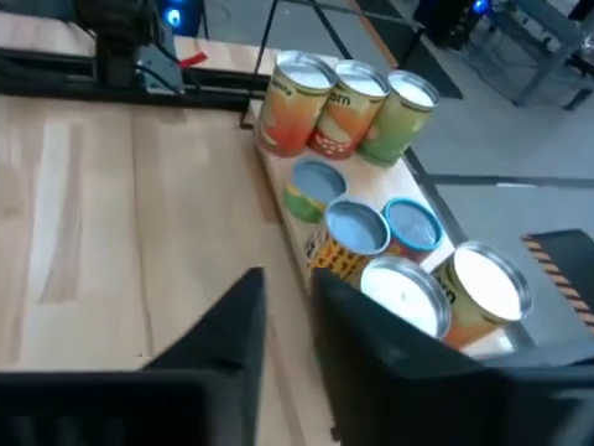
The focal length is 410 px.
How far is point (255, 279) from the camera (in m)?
0.097
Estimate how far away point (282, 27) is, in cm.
257.4
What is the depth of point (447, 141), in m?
2.262
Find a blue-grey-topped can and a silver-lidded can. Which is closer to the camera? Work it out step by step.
Blue-grey-topped can: at (350, 239), depth ≈ 35.6 cm
Silver-lidded can: at (391, 280), depth ≈ 28.6 cm
Depths: 28.6 < 35.6
Answer: silver-lidded can
